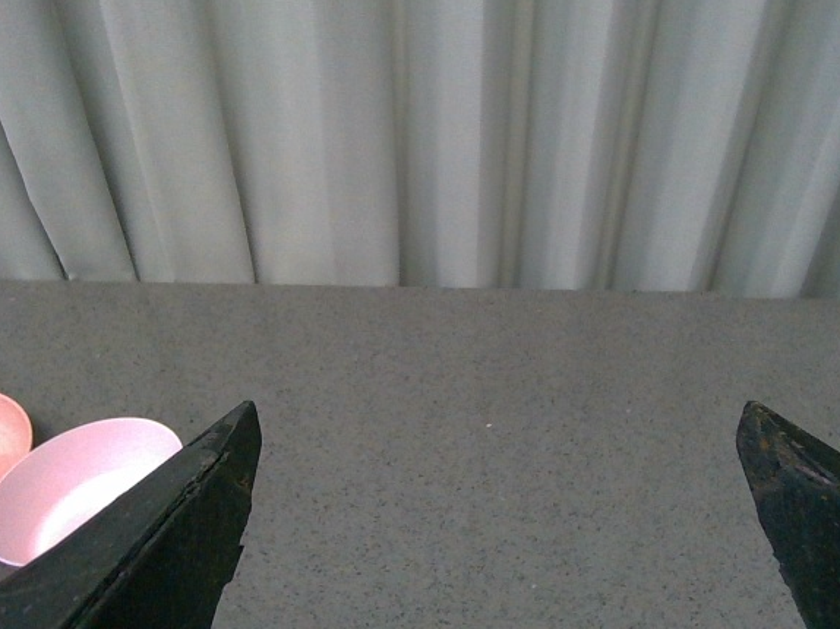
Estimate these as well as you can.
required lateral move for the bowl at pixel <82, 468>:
left
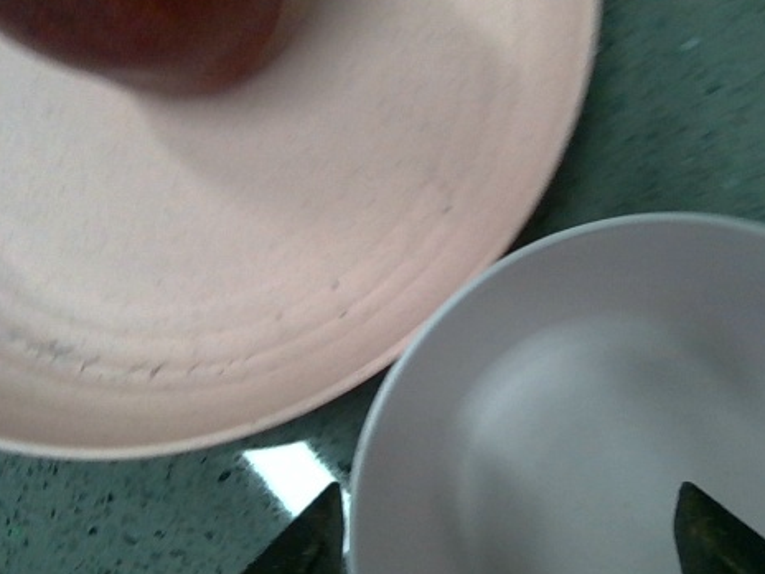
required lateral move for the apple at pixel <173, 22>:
left
